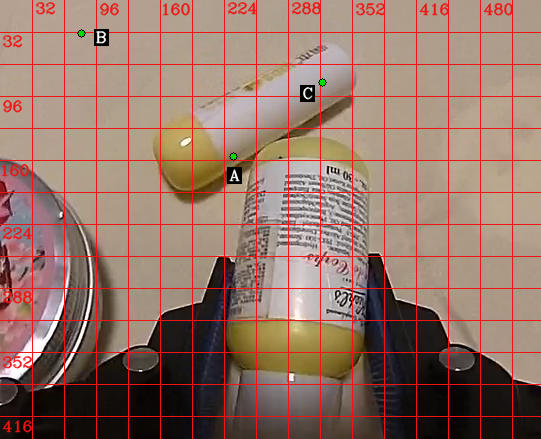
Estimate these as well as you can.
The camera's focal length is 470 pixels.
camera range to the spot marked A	13 centimeters
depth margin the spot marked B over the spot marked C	3 centimeters
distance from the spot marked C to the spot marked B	11 centimeters
